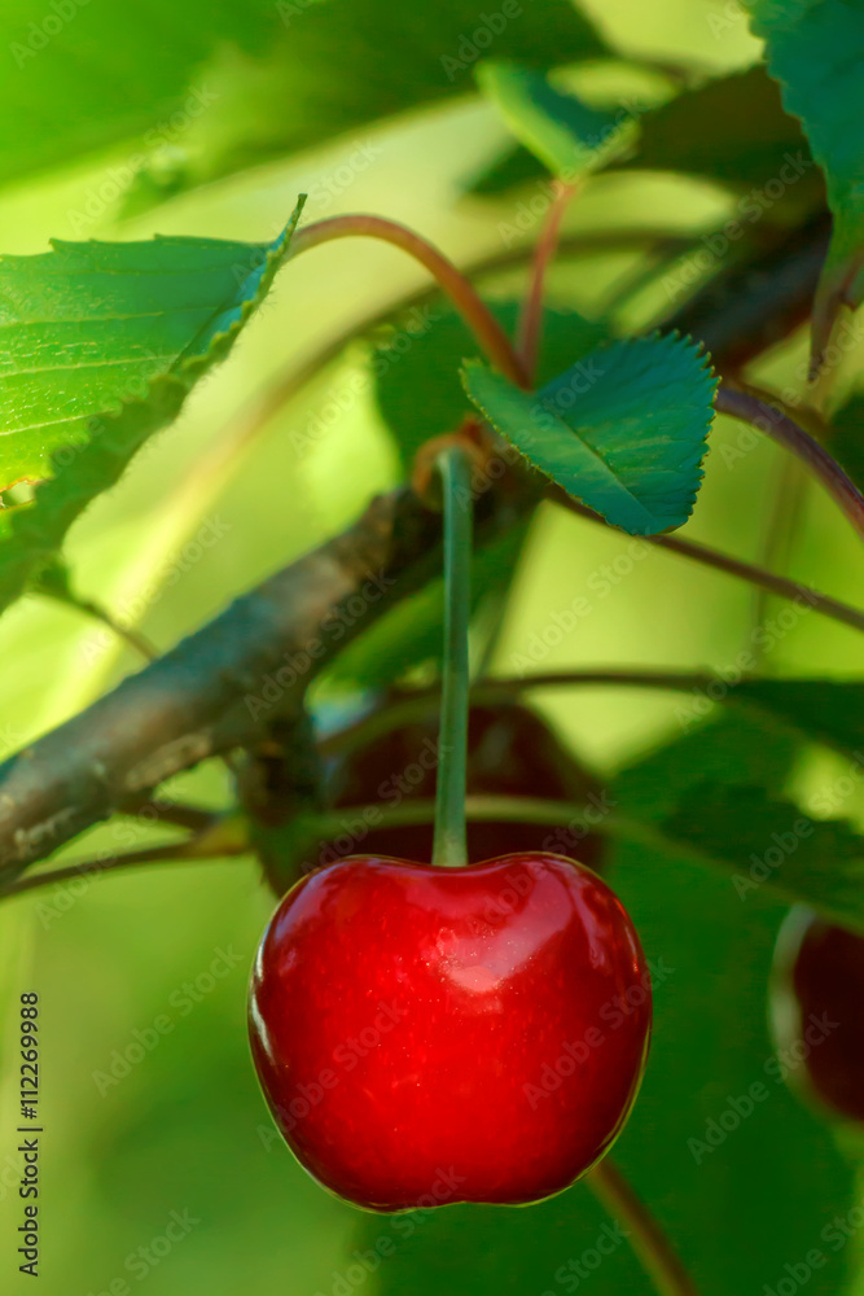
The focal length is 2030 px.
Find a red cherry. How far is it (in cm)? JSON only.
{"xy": [448, 1025], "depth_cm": 12.0}
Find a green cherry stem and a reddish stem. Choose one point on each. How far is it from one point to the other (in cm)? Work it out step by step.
Green cherry stem: pixel (452, 659), depth ≈ 12.5 cm
Reddish stem: pixel (438, 270), depth ≈ 14.0 cm
Gap across the image ≈ 2.7 cm
Depth gap = 14.0 - 12.5 = 1.5 cm
Straight-line distance = sqrt(gap across the image^2 + depth gap^2) = sqrt(2.7^2 + 1.5^2) = 3.1 cm
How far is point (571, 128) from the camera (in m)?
0.151
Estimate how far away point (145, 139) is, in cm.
17.0
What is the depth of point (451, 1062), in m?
0.121
